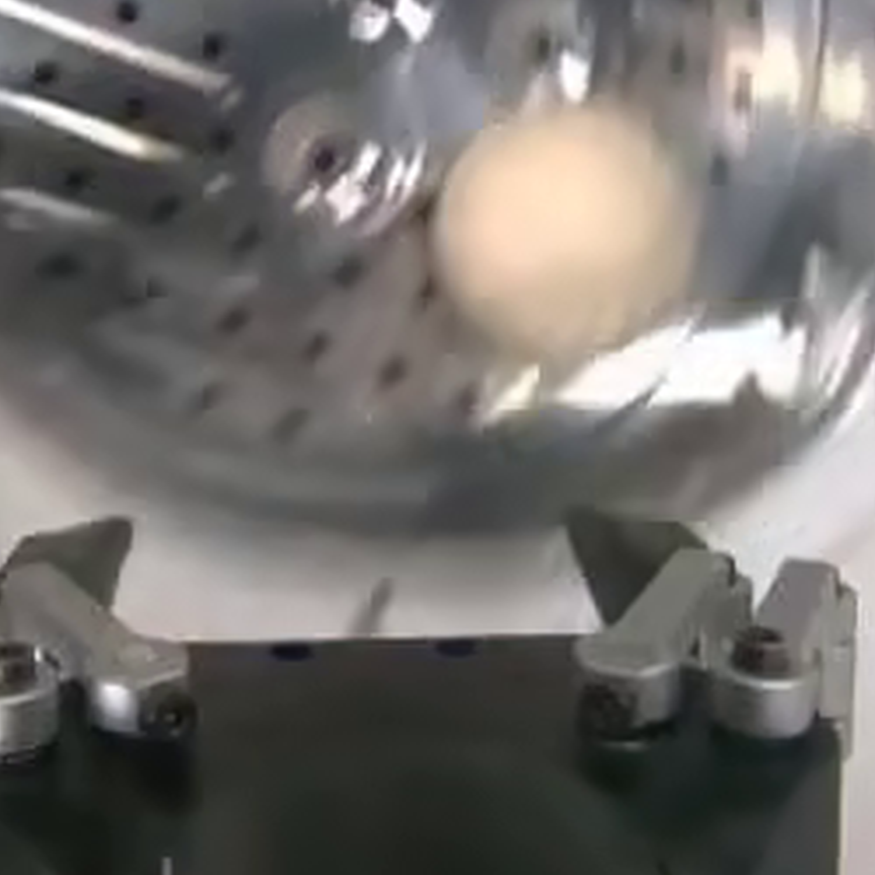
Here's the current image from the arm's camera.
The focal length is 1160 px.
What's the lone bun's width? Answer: 7.2 centimetres
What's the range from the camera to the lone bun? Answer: 31.0 centimetres
